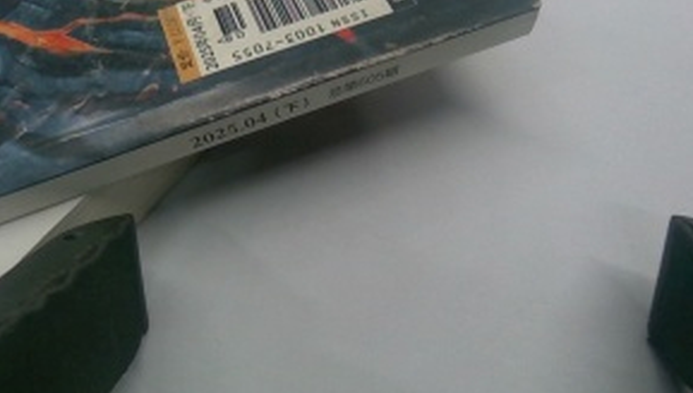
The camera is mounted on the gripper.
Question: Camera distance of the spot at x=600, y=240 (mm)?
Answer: 104mm

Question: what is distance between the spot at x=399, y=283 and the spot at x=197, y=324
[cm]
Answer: 3.9cm

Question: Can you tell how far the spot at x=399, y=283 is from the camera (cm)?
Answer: 10.0cm

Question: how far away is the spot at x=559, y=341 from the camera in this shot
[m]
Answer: 0.095m

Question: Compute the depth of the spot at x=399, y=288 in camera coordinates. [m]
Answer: 0.100m

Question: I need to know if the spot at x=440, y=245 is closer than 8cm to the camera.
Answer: no

